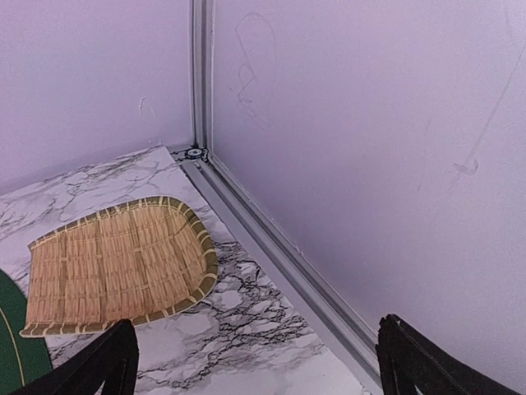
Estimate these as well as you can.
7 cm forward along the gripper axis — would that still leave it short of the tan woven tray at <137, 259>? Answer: Yes.
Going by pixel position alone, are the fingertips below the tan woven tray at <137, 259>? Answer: Yes.
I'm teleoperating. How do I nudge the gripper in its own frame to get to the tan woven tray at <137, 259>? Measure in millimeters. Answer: Left: 131 mm / down: 102 mm / forward: 168 mm.
